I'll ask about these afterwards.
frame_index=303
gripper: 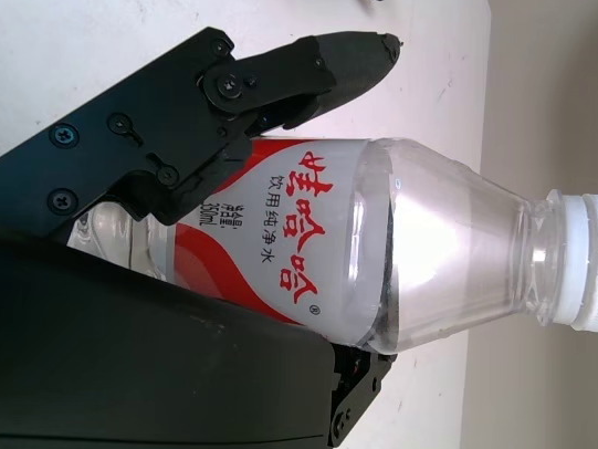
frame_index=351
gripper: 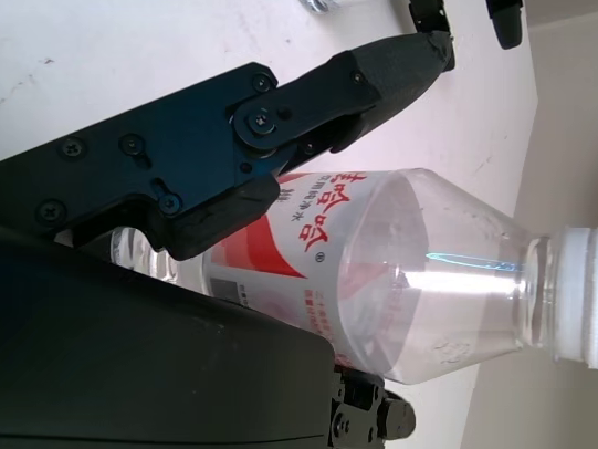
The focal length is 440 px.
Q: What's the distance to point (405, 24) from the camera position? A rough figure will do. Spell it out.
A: Thirty-seven centimetres.
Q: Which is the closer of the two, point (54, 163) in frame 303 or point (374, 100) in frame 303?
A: Point (54, 163) in frame 303.
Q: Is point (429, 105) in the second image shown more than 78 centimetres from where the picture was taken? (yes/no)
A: No.
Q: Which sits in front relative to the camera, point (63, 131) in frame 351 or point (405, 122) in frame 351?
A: Point (63, 131) in frame 351.
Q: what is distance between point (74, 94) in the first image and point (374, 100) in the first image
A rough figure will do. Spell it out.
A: Twenty-eight centimetres.
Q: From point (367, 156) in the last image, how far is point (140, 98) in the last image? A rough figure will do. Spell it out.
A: Nineteen centimetres.
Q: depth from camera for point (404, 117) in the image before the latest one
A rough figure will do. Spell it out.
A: Forty-six centimetres.
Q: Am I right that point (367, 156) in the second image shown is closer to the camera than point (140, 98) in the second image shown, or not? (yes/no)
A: No.
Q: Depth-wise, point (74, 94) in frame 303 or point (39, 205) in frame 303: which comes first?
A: Point (39, 205) in frame 303.
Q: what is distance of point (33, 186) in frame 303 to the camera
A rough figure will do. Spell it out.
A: Six centimetres.
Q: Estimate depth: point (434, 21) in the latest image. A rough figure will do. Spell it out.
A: Thirty-six centimetres.
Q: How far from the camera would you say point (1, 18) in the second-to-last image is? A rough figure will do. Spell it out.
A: Fifteen centimetres.
